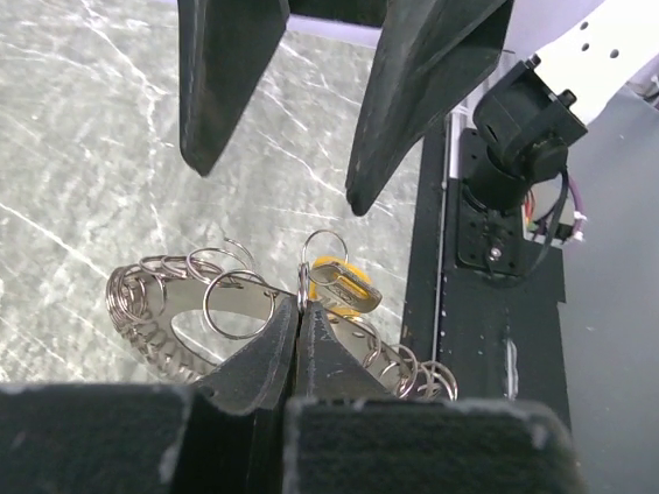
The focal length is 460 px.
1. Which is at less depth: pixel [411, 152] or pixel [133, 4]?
Pixel [411, 152].
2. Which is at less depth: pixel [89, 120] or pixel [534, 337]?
Pixel [534, 337].
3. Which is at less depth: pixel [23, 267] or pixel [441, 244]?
Pixel [23, 267].
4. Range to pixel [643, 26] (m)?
Roughly 0.34 meters.
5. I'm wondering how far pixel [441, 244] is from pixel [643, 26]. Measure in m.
Roughly 0.24 meters.
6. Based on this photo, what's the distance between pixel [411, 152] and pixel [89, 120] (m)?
Roughly 0.37 meters.
